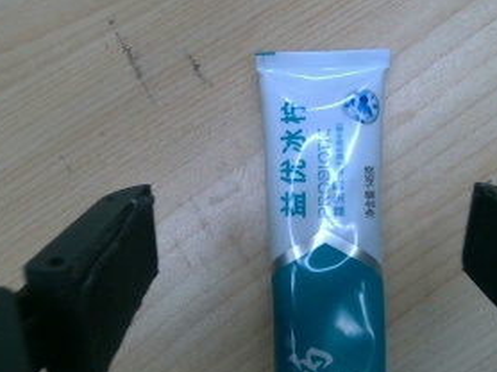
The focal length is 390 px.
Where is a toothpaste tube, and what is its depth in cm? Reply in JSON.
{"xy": [322, 228], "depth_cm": 12.4}
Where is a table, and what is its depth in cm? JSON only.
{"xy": [24, 76], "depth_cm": 16.3}
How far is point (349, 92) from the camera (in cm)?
13.0
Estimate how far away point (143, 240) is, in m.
0.089
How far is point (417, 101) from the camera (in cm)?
14.0
